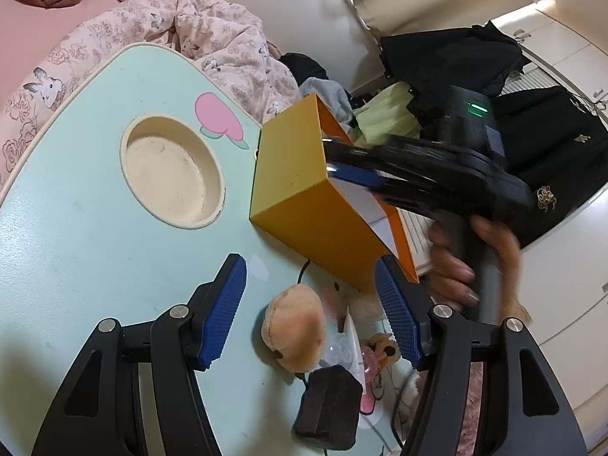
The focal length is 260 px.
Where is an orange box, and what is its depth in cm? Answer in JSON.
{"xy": [293, 166], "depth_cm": 19.4}
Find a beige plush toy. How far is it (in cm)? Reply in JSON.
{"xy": [295, 333], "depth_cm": 12.9}
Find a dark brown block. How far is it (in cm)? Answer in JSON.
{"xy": [329, 410], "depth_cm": 12.0}
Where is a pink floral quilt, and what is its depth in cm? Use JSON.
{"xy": [207, 30], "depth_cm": 54.1}
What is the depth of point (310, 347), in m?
0.133
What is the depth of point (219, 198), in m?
0.172
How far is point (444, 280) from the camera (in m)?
0.175
